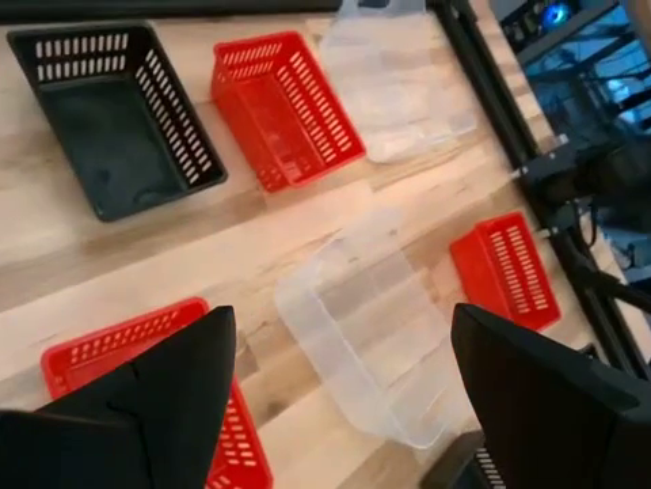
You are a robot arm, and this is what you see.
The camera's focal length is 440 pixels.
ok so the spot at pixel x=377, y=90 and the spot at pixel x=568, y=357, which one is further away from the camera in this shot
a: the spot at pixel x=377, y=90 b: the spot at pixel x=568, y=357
a
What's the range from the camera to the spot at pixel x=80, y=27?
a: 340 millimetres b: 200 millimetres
a
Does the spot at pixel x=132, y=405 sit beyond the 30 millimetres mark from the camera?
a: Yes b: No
a
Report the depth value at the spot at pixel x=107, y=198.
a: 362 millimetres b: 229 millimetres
a
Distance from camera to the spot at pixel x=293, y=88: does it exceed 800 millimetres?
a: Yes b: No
b
